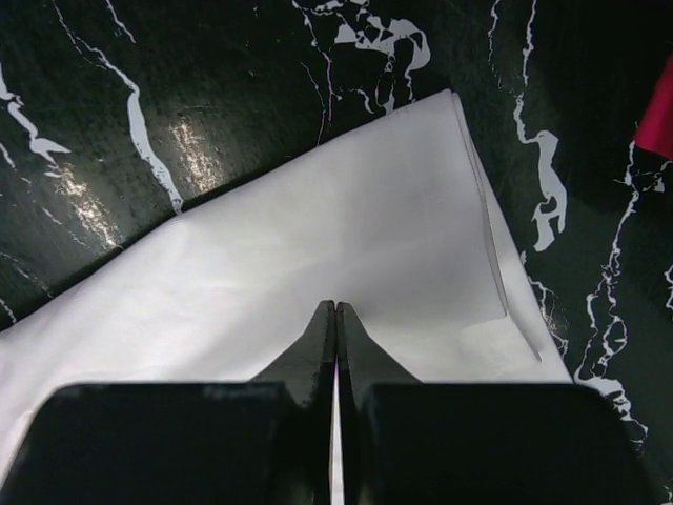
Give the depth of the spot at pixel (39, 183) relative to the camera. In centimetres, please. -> approximately 16 centimetres
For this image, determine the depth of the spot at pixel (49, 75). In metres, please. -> approximately 0.14 metres
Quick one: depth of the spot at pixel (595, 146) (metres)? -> approximately 0.15 metres
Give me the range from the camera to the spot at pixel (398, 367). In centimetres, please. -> approximately 9 centimetres
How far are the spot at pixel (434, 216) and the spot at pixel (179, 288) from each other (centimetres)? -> approximately 11 centimetres
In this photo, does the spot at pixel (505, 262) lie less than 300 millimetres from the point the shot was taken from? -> yes
